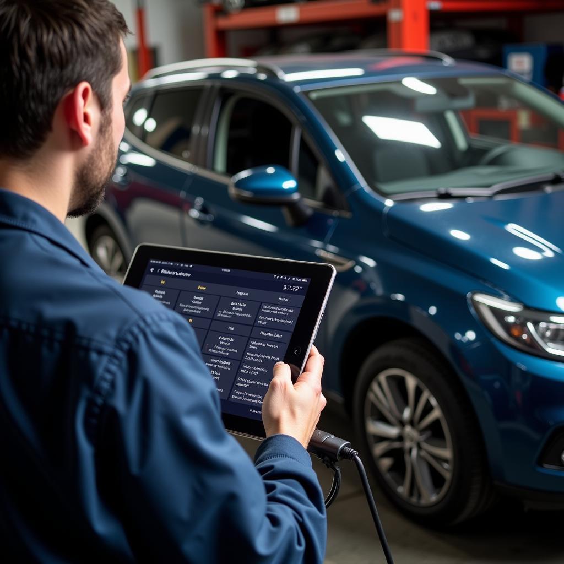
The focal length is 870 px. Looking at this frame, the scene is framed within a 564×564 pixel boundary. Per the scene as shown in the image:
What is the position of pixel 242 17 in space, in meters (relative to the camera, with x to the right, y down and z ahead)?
(-0.32, -2.14, 7.03)

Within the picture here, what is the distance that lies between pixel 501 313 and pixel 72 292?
65.1 inches

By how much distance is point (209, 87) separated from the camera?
12.4ft

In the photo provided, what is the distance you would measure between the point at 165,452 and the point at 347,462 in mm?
2435

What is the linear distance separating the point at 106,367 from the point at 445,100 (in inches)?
109

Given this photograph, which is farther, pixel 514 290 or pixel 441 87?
pixel 441 87

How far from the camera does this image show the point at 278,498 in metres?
1.06

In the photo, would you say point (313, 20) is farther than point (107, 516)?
Yes

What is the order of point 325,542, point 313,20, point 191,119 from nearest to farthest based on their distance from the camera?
point 325,542, point 191,119, point 313,20

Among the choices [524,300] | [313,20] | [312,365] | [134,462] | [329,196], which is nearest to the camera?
[134,462]

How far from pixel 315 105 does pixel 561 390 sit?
1.44 m

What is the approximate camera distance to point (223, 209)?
3363 mm

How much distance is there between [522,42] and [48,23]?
677cm

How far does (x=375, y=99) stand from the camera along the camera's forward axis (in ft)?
10.8

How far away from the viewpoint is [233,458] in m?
0.93

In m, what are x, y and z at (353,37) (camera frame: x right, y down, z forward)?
(0.57, -1.95, 6.94)

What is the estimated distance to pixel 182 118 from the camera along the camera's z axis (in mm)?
3934

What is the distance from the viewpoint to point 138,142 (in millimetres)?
4168

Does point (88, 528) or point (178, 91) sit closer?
point (88, 528)

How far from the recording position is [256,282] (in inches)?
56.9

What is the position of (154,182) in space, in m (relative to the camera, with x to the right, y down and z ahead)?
(-0.56, -0.44, 3.84)

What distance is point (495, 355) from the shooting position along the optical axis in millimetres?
2328

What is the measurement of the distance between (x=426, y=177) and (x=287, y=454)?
211cm
